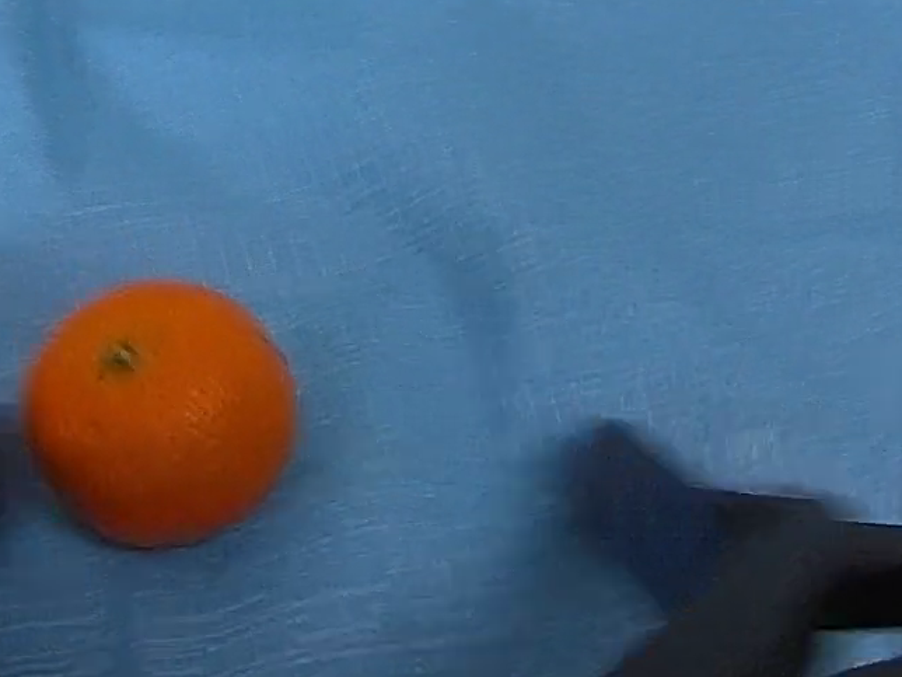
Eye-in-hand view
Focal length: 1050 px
> Is the small orange fruit at 157,398 over 0.016 m across? Write 1 for yes and 0 for no.
1
> For the small orange fruit at 157,398 to end up horizontally centred in the image, which way sideways does it need to move?
right
